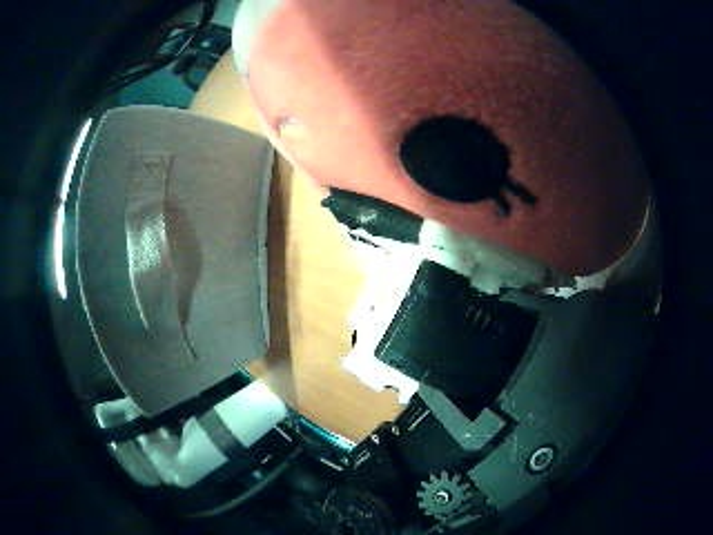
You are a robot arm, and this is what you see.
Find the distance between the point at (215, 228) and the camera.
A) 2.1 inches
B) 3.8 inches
B)

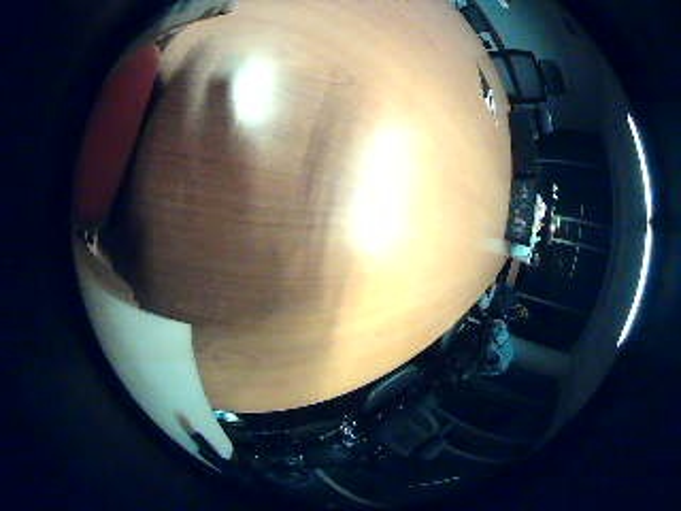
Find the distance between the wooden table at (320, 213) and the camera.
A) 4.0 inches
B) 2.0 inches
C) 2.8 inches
A)

